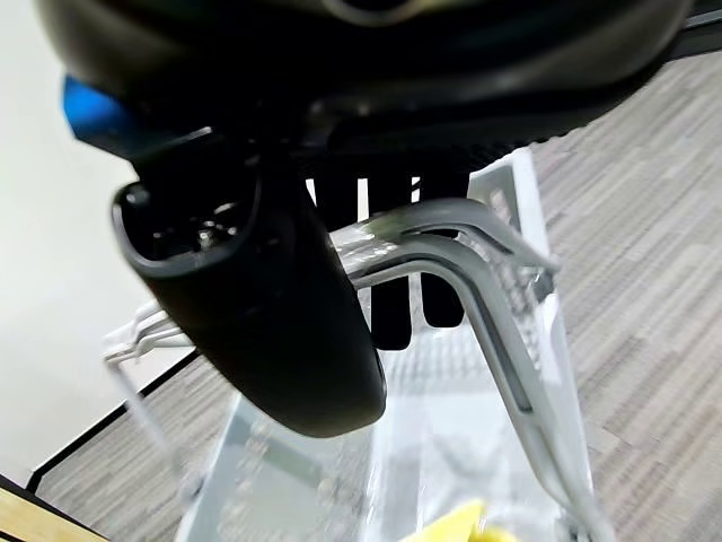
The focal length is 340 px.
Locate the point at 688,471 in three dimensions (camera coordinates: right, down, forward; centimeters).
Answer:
(51.6, 29.7, 52.3)

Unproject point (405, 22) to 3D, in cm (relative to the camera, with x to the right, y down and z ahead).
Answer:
(0.6, -3.3, 4.3)

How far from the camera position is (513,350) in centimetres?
10.3

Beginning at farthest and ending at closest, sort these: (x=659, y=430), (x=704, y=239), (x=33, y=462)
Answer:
(x=33, y=462) > (x=704, y=239) > (x=659, y=430)

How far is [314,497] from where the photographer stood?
333mm

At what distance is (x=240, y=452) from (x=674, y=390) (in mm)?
762

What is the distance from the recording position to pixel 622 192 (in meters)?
1.137

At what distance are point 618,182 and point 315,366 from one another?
1.497 metres

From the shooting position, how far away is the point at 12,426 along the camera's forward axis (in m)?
1.391

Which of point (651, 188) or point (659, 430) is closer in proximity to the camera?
point (659, 430)

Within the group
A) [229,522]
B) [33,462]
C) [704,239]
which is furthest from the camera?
[33,462]

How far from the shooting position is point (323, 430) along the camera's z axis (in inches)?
3.18

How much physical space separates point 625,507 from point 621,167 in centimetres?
118.8

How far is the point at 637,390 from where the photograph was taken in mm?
656

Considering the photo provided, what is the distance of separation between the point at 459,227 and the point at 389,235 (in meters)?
0.018

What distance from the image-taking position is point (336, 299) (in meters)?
0.063

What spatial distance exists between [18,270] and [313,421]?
1.753 m

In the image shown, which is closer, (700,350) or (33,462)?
(700,350)

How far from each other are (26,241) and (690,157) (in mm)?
2337

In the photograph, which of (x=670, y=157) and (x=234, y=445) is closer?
(x=234, y=445)

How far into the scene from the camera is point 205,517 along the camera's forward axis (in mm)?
256

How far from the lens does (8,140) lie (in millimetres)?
1156

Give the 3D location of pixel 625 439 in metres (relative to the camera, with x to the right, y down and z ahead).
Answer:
(0.474, 0.282, 0.604)
